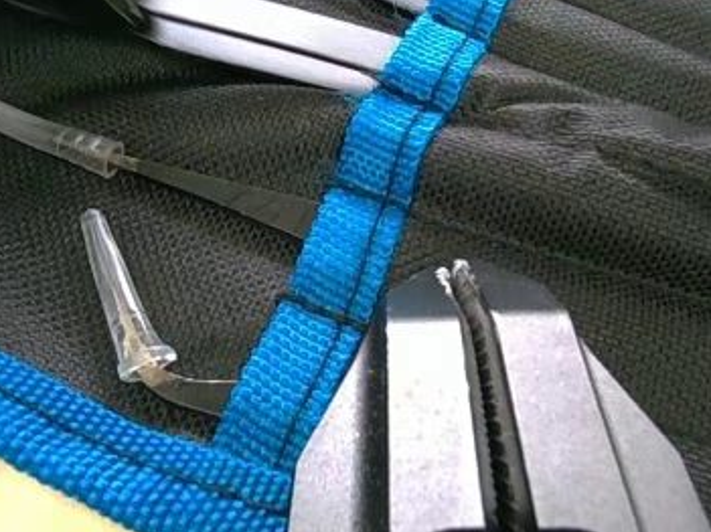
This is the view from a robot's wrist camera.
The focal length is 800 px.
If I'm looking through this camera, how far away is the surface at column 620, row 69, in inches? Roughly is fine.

approx. 5 in

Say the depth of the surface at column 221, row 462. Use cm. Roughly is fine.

approx. 9 cm

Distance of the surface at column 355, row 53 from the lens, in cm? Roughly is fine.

approx. 12 cm

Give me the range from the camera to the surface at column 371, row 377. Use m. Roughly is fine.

approx. 0.07 m

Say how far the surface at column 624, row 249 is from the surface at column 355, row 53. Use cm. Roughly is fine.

approx. 5 cm

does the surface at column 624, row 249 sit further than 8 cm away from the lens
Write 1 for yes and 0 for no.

1

